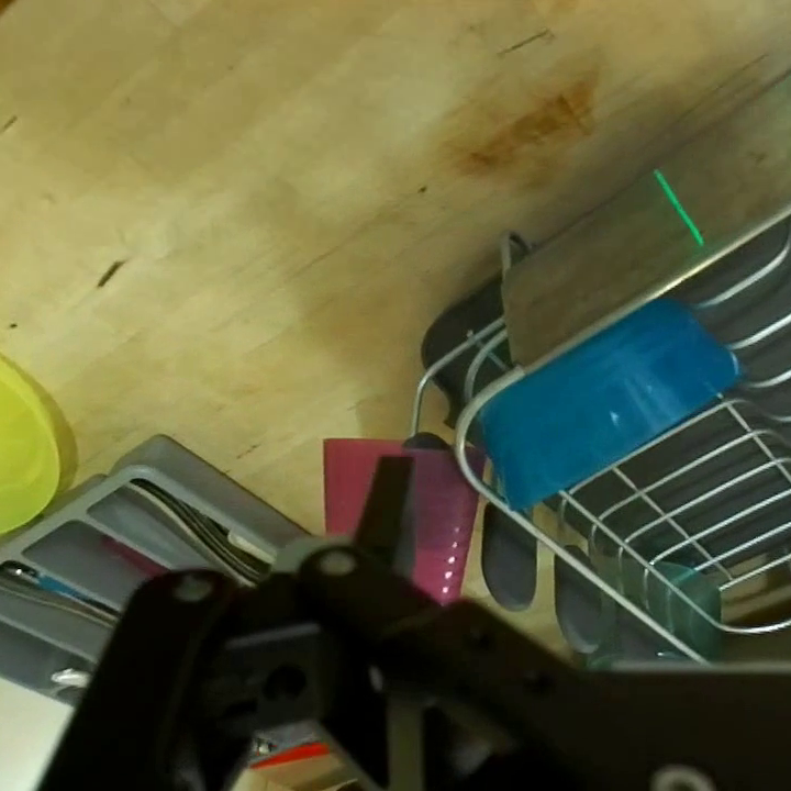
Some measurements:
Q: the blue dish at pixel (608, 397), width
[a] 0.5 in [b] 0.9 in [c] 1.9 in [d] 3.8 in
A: c
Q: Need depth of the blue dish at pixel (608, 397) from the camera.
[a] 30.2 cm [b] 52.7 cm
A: a
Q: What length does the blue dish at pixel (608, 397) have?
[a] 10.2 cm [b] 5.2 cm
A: a
